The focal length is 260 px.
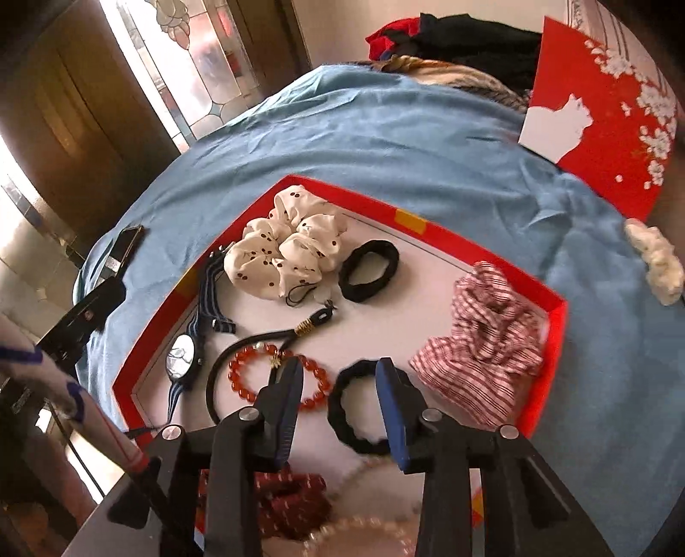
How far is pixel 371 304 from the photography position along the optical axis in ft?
0.59

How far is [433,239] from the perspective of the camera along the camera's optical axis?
185 mm

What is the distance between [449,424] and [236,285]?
0.525 ft

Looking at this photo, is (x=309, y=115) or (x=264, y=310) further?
(x=309, y=115)

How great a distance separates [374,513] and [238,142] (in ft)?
1.62

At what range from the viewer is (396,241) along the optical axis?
0.657 ft

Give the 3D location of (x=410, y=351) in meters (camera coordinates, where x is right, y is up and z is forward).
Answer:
(0.046, -0.036, 0.160)

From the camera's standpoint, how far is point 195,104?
0.57m

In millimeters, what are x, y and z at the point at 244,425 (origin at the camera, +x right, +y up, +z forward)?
(-29, -40, 70)

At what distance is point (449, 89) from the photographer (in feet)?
1.05

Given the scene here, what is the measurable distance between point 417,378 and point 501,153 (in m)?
0.30

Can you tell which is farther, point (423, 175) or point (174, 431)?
point (423, 175)

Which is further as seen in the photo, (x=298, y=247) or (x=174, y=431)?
(x=298, y=247)

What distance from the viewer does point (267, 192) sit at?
0.22 metres

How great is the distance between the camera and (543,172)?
0.23 meters

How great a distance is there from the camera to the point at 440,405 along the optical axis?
0.461 feet

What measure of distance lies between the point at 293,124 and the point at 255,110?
0.527 ft

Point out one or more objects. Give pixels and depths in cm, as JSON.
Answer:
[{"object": "red box", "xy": [552, 342], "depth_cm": 13.0}]
